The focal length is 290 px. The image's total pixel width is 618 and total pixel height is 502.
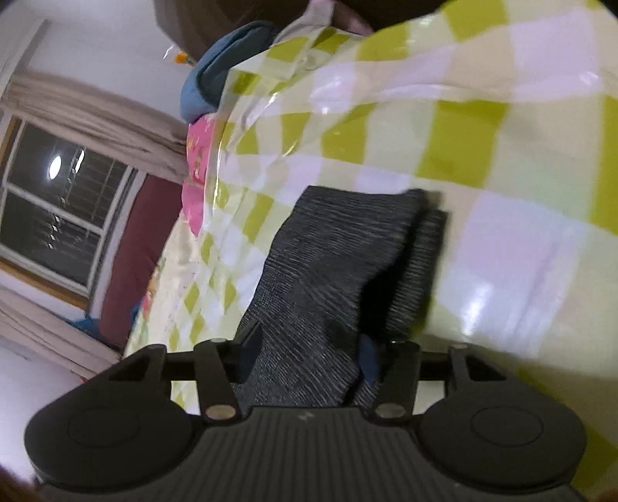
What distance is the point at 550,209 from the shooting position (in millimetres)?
72

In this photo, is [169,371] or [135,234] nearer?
[169,371]

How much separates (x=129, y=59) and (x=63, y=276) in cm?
202.3

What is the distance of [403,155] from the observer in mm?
158

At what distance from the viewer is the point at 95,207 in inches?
76.27

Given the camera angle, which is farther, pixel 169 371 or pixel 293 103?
pixel 293 103

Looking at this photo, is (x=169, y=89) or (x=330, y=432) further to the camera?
(x=169, y=89)

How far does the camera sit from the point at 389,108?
0.17 m

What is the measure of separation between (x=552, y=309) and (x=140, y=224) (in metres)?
2.27

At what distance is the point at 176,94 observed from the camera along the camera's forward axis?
5.645ft

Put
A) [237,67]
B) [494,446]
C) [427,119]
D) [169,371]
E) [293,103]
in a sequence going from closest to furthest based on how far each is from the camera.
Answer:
[494,446] → [169,371] → [427,119] → [293,103] → [237,67]

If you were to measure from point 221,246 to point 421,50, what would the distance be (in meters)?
0.36

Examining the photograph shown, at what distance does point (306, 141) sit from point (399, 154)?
0.407 feet

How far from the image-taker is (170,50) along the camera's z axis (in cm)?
104.4

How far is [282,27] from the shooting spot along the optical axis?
1.356ft

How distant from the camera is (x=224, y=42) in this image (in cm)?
38.6

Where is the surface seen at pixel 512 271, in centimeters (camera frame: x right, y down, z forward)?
(7.1, 0.4, 8.2)

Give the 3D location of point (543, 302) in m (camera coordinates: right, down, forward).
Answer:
(0.075, 0.013, 0.068)

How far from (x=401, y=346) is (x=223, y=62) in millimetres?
505

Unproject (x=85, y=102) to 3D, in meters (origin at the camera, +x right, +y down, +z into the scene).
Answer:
(-1.625, -1.157, 1.390)

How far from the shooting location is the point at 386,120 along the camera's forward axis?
0.17 m

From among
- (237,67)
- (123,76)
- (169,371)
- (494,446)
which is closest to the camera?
(494,446)

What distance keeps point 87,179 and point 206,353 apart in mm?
2613
